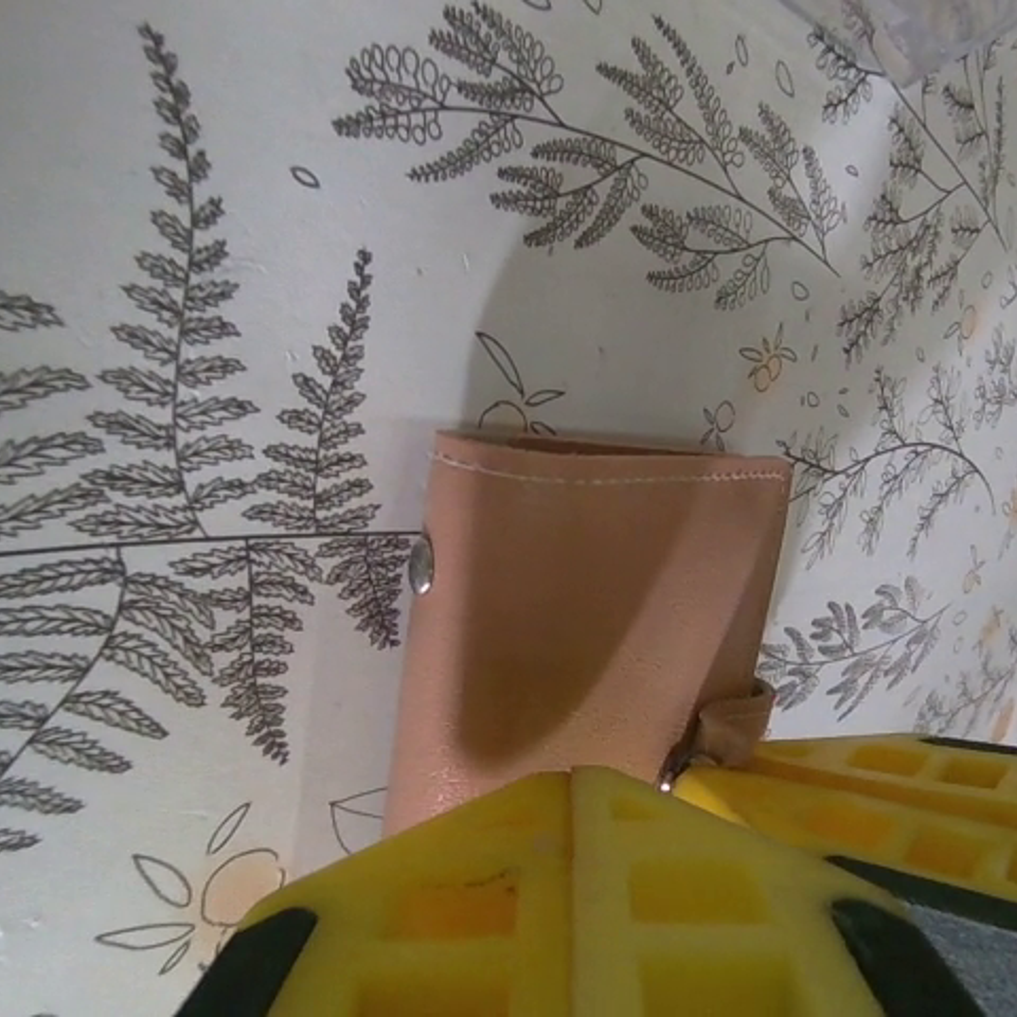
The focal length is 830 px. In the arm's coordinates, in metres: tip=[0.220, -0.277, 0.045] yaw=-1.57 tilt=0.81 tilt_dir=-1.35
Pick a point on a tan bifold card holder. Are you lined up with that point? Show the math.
Tan bifold card holder: pixel (596, 577)
Where the gripper would land, going straight down: (492, 763)
Gap right in the picture ≈ 0.017 m
Gap up in the picture ≈ 0.021 m
Picture right, in the arm's axes = (cos(yaw), sin(yaw)) = (cos(-1.57), sin(-1.57)) = (0.001, -1.000)
Picture up, in the arm's axes = (-sin(yaw), cos(yaw)) = (1.000, 0.001)
Move = gap right × picture right + gap up × picture up = 0.017 × (0.001, -1.000) + 0.021 × (1.000, 0.001) = (0.021, -0.017) m
Target = tip + move = (0.220, -0.277) + (0.021, -0.017) = (0.241, -0.294) m
Length of the move = √(0.021² + (-0.017)²) = 0.027 m
Lined up (within 0.02 m)? 0.027 ≥ 0.02, so no
